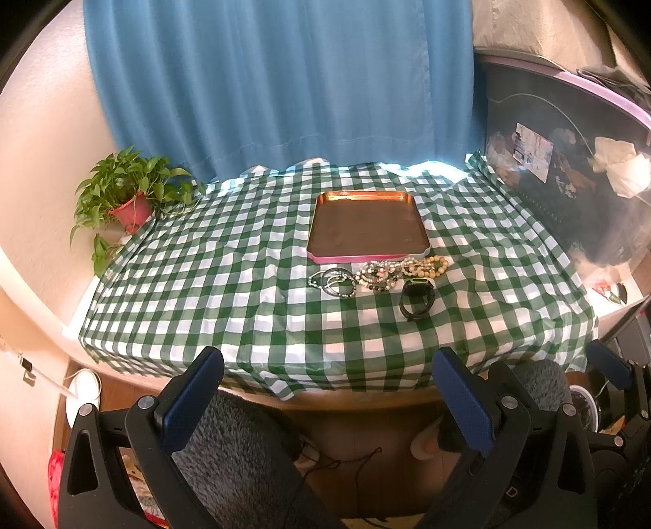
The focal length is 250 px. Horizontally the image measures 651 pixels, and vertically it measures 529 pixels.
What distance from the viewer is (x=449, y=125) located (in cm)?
59.8

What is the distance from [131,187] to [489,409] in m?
0.900

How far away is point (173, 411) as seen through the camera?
0.064 metres

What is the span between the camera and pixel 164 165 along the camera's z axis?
2.134ft

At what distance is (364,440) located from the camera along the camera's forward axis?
2.178 feet

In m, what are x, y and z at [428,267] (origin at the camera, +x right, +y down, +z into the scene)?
(0.196, -0.014, 0.450)

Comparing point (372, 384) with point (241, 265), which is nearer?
point (372, 384)

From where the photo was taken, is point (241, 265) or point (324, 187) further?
point (324, 187)

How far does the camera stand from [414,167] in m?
0.749

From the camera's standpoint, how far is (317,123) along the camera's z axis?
68.6 centimetres

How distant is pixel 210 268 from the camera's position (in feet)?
1.726

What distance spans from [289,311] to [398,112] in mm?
618

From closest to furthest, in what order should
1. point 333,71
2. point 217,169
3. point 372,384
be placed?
point 372,384, point 333,71, point 217,169

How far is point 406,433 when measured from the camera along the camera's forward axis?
0.660 metres

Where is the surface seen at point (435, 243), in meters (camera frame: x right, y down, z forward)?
(0.237, -0.068, 0.499)

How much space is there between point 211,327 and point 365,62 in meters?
0.746

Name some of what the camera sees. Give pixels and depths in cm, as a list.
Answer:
- potted plant [130, 195]: 58.9 cm
- tablecloth [204, 285]: 49.3 cm
- black watch [417, 299]: 41.2 cm
- copper tray [366, 204]: 62.7 cm
- blue curtain [285, 81]: 57.2 cm

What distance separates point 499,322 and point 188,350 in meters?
0.552
